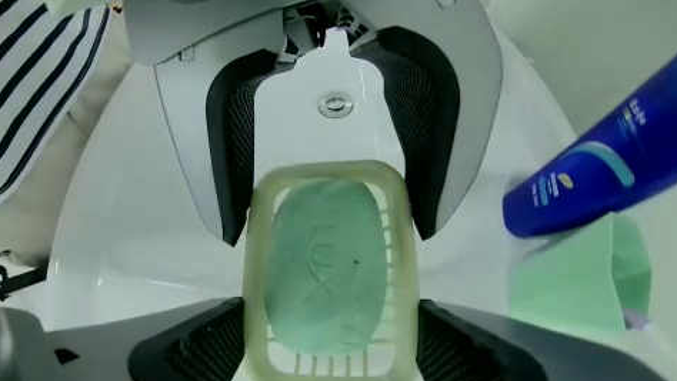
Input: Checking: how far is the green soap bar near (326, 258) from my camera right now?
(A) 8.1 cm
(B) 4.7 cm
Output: (A) 8.1 cm
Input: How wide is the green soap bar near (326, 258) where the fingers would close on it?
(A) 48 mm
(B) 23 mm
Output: (A) 48 mm
